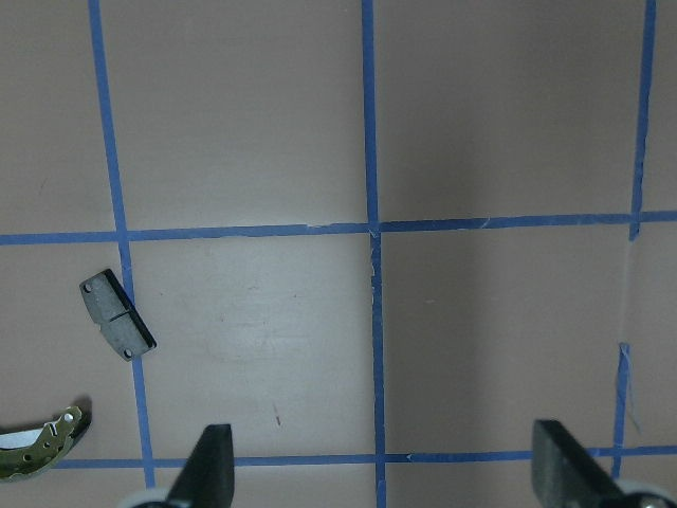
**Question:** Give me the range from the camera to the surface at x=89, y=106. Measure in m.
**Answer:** 0.443

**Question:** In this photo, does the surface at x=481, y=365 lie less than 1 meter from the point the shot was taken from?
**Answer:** yep

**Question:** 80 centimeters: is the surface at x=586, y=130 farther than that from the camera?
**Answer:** nope

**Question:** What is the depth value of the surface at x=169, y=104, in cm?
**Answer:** 44.2

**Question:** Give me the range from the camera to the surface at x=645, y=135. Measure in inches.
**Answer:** 17.3

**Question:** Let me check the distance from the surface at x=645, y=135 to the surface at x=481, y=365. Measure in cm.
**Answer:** 26.0

